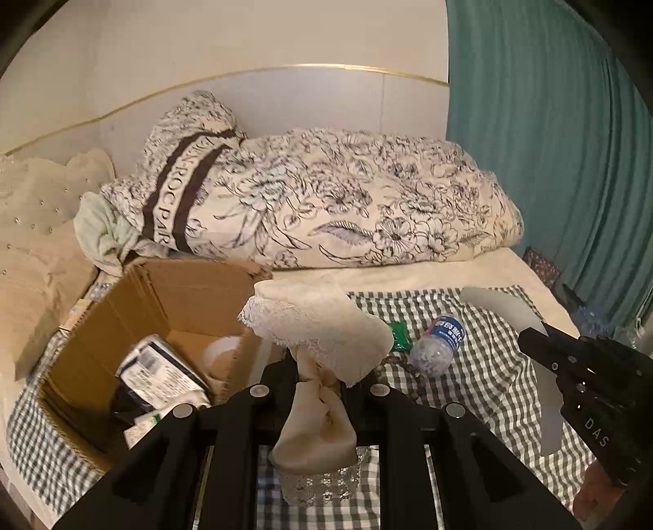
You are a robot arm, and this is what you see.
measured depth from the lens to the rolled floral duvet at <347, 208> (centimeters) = 51
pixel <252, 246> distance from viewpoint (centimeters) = 50
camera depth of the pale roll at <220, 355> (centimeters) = 34
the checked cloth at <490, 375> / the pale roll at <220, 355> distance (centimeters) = 43
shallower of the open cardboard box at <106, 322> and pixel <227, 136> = open cardboard box at <106, 322>
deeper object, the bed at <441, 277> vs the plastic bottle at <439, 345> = bed
